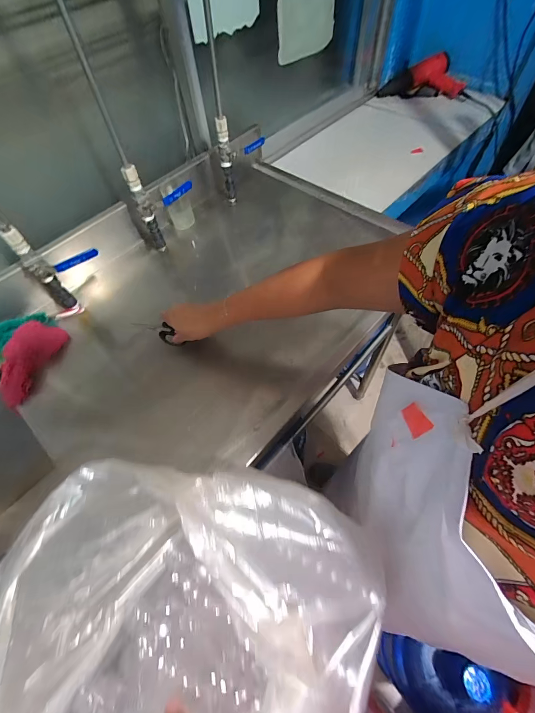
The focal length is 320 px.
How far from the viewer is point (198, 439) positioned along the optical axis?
2.028ft

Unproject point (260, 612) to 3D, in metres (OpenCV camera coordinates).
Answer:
(-0.006, 0.194, 0.243)

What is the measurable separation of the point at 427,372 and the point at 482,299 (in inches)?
3.19

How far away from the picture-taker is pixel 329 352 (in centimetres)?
64.7

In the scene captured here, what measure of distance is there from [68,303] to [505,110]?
1.601 m

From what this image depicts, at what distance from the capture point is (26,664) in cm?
27.7

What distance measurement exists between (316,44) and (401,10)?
437 mm

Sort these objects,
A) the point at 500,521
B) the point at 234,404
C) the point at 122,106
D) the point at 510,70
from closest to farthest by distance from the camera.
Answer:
the point at 500,521 → the point at 234,404 → the point at 122,106 → the point at 510,70

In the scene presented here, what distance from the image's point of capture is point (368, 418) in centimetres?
151.1

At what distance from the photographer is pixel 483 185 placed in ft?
0.825

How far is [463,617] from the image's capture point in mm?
228

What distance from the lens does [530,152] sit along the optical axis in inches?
55.63

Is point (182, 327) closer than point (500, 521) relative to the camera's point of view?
No

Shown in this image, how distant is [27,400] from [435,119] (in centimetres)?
156.7

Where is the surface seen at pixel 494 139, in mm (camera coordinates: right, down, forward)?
(924, -883, 1302)

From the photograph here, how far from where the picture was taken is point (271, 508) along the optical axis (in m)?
0.309

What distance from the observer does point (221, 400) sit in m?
0.644

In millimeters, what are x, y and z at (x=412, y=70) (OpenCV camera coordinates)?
(552, -1087, 1217)

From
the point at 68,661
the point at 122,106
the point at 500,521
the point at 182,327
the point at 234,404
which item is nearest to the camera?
the point at 500,521

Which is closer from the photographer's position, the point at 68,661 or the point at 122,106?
the point at 68,661

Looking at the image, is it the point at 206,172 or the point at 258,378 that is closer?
the point at 258,378

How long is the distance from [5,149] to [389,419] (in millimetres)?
1164

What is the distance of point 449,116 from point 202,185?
3.299ft
